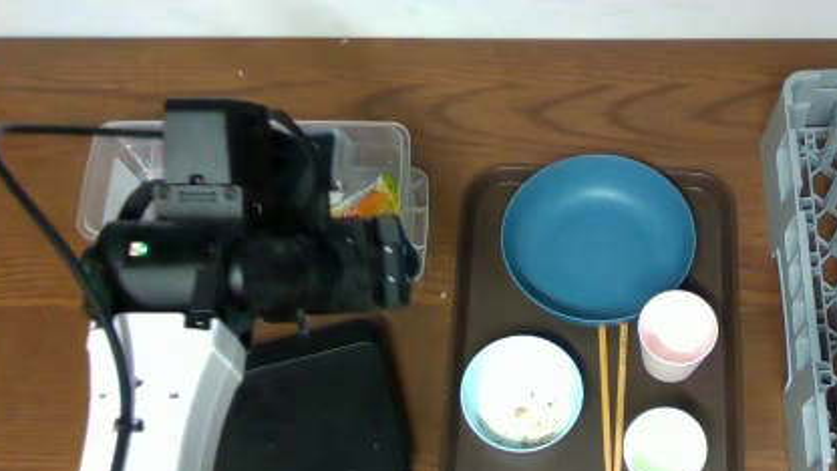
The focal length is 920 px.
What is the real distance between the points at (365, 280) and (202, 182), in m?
0.139
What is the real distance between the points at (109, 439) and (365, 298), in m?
0.229
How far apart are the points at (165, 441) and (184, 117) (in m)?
0.194
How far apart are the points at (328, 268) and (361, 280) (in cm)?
2.3
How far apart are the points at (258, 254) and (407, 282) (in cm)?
18.3
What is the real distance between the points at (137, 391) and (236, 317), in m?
0.066
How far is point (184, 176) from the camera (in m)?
0.522
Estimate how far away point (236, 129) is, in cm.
53.3
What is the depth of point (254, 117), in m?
0.544
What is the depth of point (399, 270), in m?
0.650
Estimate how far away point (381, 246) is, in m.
0.655
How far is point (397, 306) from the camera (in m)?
0.650
